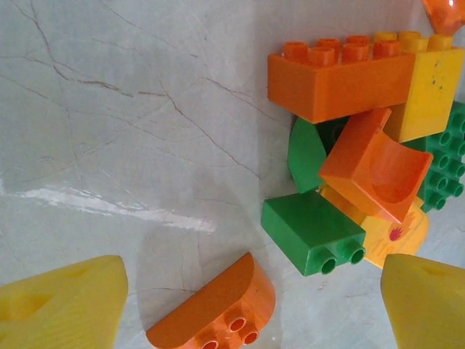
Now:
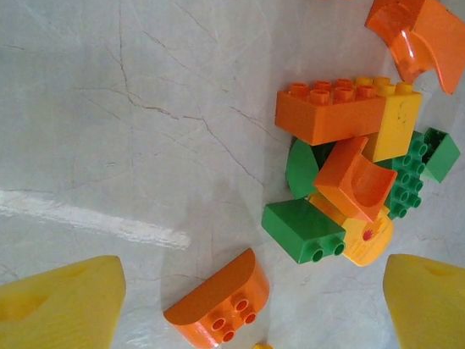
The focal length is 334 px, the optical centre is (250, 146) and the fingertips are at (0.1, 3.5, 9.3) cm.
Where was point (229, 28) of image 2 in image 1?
out of view
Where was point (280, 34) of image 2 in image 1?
out of view
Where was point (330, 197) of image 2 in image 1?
[342, 191]
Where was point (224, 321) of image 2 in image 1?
[217, 344]
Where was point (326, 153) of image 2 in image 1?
[336, 134]
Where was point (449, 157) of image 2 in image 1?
out of view
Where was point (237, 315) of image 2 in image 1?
[233, 336]
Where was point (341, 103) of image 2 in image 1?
[352, 64]
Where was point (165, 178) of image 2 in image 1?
[125, 173]
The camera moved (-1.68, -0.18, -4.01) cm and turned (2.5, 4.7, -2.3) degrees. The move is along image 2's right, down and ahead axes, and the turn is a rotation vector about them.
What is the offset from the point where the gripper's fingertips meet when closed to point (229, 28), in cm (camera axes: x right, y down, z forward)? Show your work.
Match in image 1: out of view, so can't triangulate
Depth: about 14.9 cm
Right of the camera = (x - centre x) * depth / focal length = (229 - 250) * 14.9 / 334 = -0.9 cm
Down from the camera = (y - centre y) * depth / focal length = (28 - 146) * 14.9 / 334 = -5.3 cm
From the fingertips = (right, down, depth) - fingertips = (-0.9, -5.3, 14.9) - (0.1, 3.5, 9.3) = (-1.0, -8.8, 5.6) cm
Between the fingers? no
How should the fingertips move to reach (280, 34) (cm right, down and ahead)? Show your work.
Match in image 1: out of view, so can't triangulate
Depth: about 16.3 cm
Right of the camera = (x - centre x) * depth / focal length = (280 - 250) * 16.3 / 334 = 1.5 cm
Down from the camera = (y - centre y) * depth / focal length = (34 - 146) * 16.3 / 334 = -5.5 cm
From the fingertips = (right, down, depth) - fingertips = (1.5, -5.5, 16.3) - (0.1, 3.5, 9.3) = (1.4, -9.0, 7.0) cm
Between the fingers? no
